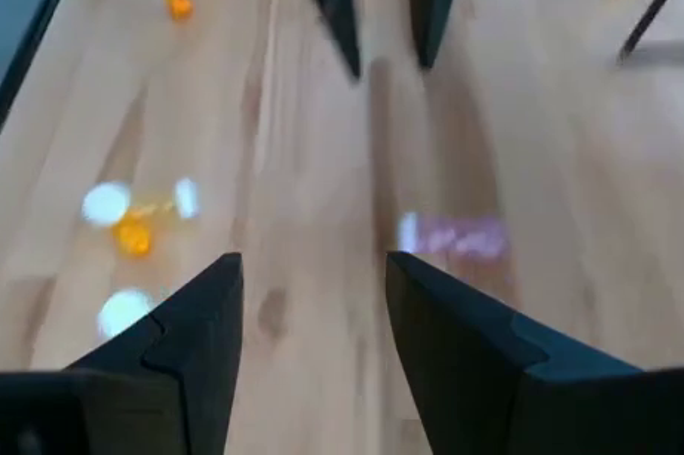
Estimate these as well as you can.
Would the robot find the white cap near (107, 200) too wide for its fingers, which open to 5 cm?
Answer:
no
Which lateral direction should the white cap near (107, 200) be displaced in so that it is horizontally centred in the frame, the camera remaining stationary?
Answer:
right
